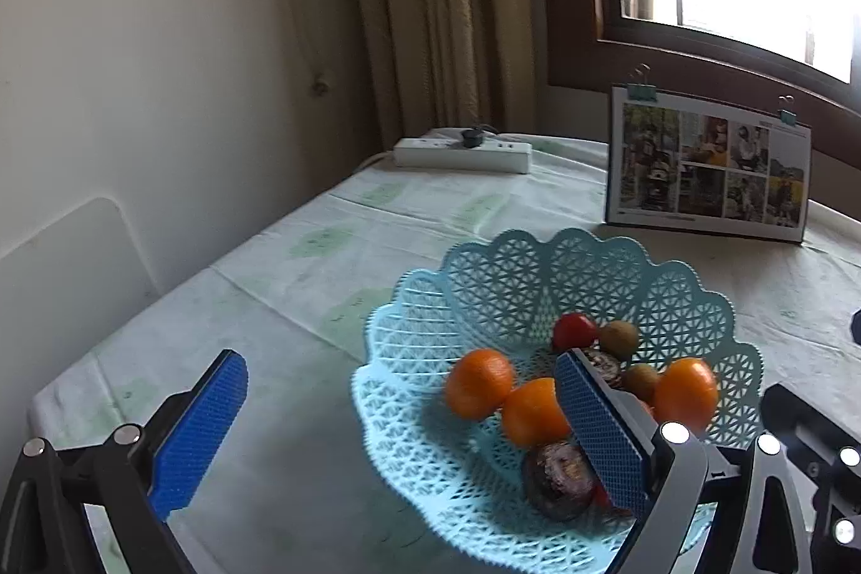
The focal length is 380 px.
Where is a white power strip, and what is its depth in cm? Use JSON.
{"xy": [462, 152], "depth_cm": 49.0}
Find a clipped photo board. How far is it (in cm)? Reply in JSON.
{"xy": [709, 167], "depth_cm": 29.7}
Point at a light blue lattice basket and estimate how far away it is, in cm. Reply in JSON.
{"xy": [532, 267], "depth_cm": 25.1}
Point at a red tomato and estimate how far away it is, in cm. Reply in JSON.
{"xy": [573, 331], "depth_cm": 21.1}
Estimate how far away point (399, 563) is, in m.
0.132
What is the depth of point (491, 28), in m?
0.667
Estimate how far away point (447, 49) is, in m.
0.691
